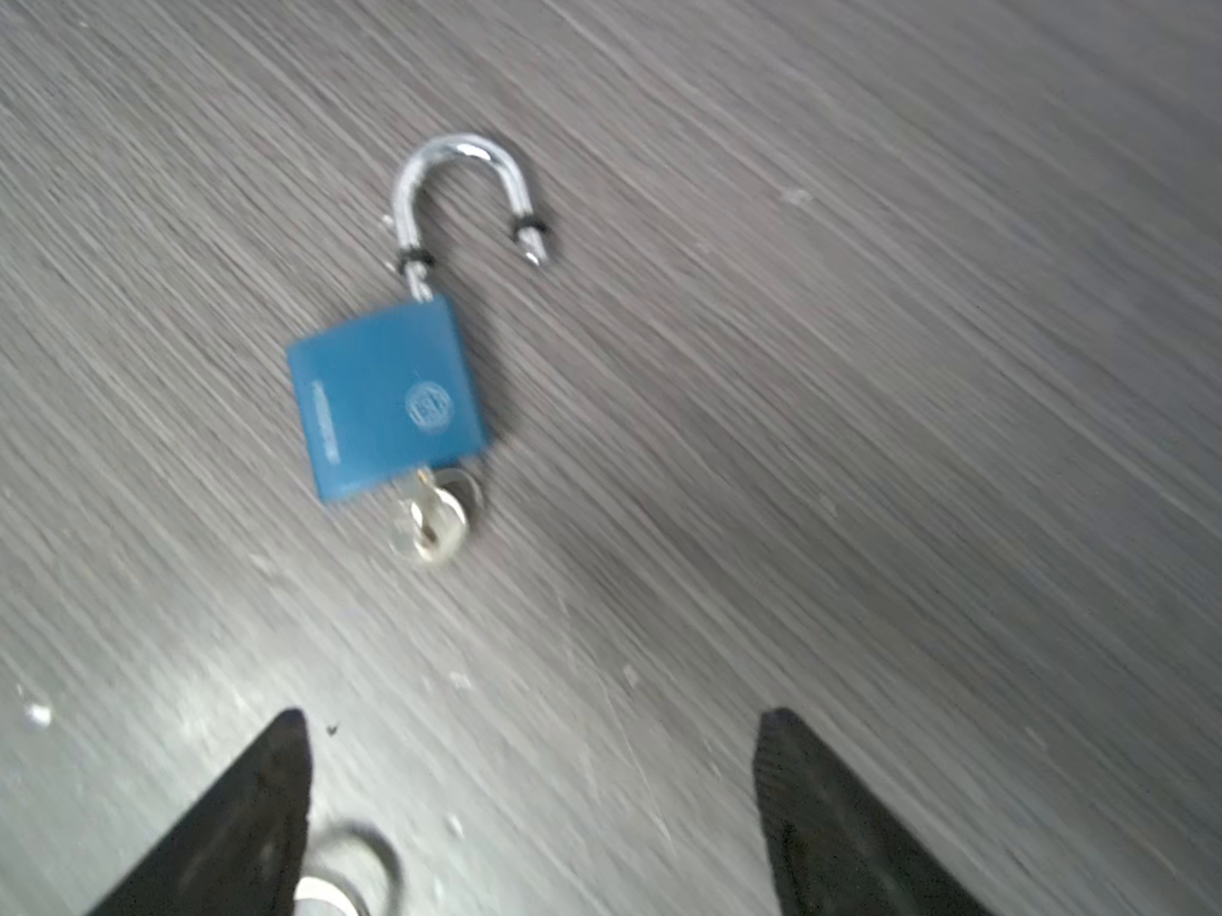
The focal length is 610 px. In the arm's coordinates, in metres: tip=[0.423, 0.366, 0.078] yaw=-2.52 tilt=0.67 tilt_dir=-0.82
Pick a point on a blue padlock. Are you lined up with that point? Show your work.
Blue padlock: at (381, 372)
Going straight down, the gripper lands at: (556, 652)
Error right in the image ≈ -0.041 m
Error up in the image ≈ 0.064 m
Image right, in the arm's axes = (cos(yaw), sin(yaw)) = (cos(-2.52), sin(-2.52)) = (-0.813, -0.582)
Image up, in the arm's axes = (-sin(yaw), cos(yaw)) = (0.582, -0.813)
Move = error right · image right + error up · image up = -0.041 · (-0.813, -0.582) + 0.064 · (0.582, -0.813) = (0.071, -0.028) m
New position = tip + move = (0.423, 0.366) + (0.071, -0.028) = (0.494, 0.338) m
Distance to move = √(0.071² + (-0.028)²) = 0.076 m
Lined up (within 0.02 m)? 0.076 ≥ 0.02, so no
